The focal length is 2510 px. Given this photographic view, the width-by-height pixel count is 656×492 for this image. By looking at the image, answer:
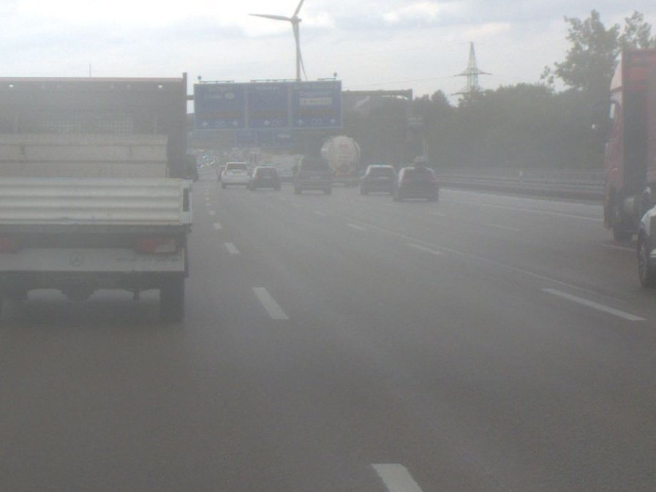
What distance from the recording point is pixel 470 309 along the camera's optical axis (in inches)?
981

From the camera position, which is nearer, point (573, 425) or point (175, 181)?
point (573, 425)

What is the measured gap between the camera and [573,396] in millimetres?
15793

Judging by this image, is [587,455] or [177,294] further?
[177,294]

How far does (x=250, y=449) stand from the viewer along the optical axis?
12778mm

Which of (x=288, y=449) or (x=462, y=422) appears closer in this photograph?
(x=288, y=449)

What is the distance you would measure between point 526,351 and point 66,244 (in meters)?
5.56

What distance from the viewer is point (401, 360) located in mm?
18663

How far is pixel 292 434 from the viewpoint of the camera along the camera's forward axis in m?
13.5

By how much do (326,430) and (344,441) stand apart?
27 cm

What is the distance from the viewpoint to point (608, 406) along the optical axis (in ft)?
50.4

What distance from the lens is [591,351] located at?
1946 cm

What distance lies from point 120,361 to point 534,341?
3.88 m

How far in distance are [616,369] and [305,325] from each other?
4.88 m

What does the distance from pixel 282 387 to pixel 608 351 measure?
13.3 feet

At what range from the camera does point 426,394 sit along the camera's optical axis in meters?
16.0

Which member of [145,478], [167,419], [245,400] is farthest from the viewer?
[245,400]

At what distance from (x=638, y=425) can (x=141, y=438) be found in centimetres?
286

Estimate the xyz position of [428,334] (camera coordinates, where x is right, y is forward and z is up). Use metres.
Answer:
(0.85, 21.32, -0.74)

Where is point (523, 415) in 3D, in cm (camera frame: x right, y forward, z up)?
(114, 1473, -98)

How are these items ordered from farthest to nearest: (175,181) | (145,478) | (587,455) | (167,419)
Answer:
(175,181), (167,419), (587,455), (145,478)

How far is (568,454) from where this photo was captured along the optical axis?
12953 mm

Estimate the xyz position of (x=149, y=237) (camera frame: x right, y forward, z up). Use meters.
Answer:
(-1.49, 21.00, 0.07)
